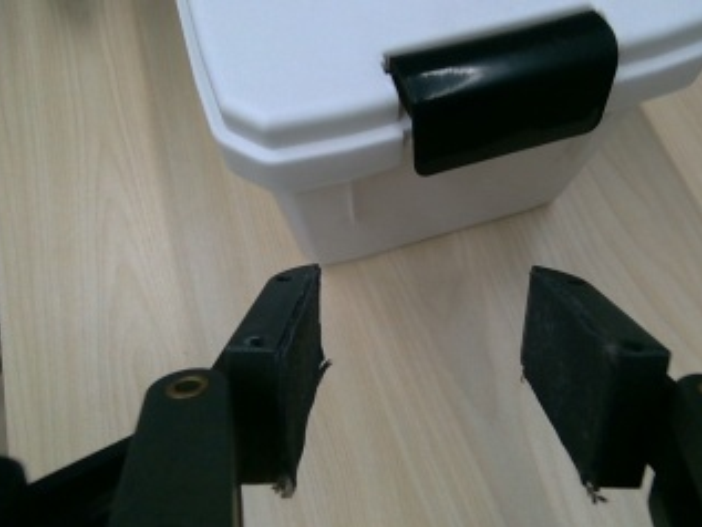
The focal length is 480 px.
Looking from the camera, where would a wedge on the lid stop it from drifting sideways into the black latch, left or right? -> right
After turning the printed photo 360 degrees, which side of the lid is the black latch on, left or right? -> right
